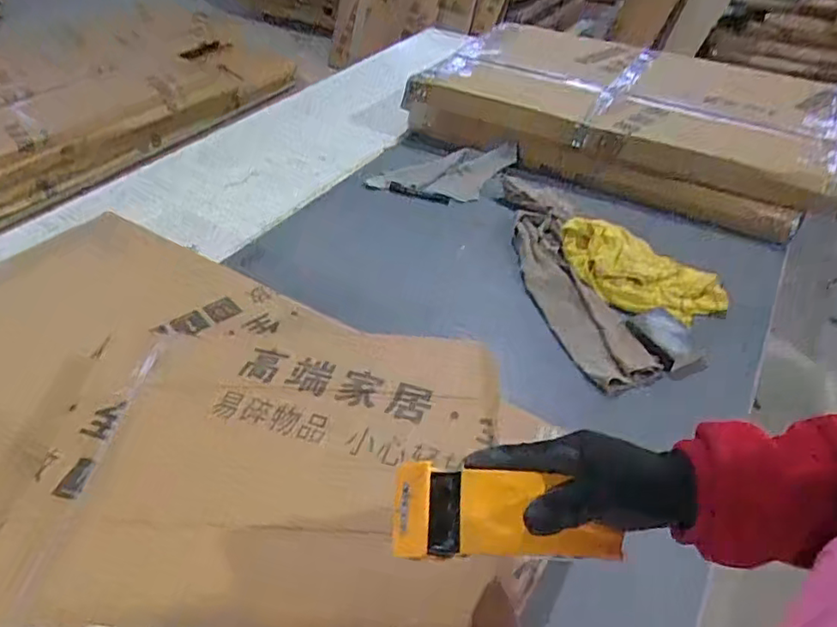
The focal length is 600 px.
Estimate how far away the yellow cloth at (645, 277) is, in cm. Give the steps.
Edges: (560, 227), (726, 312)
Physical span ≈ 31.5 cm
Span in pixels = √((726 - 560)² + (312 - 227)²) = 186 px
Distance from the camera = focal length · physical span / span in pixels = 600 · 31.5 / 186 = 101.6 cm
